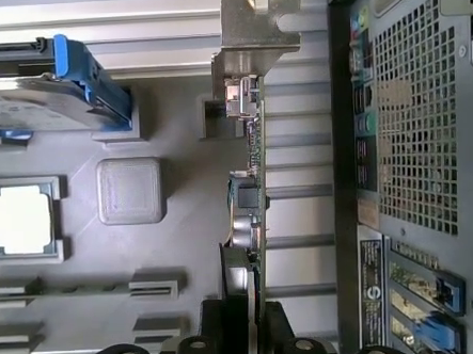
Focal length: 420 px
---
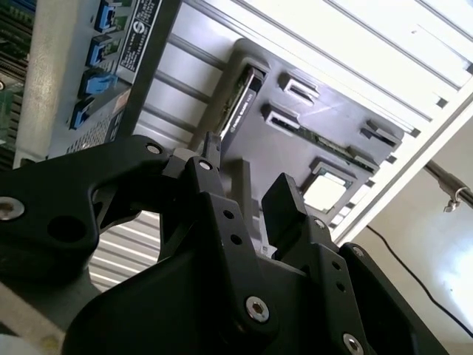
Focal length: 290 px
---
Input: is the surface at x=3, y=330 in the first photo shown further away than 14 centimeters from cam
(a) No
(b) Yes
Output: (b)
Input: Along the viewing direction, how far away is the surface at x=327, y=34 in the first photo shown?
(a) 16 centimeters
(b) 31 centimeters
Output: (b)
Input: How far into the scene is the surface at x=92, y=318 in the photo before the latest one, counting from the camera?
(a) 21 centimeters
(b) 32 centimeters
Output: (b)
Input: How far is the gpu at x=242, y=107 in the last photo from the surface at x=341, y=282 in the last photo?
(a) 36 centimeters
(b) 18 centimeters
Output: (b)
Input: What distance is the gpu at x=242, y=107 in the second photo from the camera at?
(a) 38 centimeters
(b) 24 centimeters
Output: (b)
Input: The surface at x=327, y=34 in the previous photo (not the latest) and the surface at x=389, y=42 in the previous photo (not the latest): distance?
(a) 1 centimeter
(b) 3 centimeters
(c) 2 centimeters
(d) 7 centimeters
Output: (d)
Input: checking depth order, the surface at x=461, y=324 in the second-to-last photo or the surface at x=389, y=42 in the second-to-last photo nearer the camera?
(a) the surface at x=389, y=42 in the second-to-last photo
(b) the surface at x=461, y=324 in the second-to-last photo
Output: (b)
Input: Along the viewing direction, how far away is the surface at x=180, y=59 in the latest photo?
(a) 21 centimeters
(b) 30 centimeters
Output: (b)
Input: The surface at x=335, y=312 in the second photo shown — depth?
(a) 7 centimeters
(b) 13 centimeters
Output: (a)
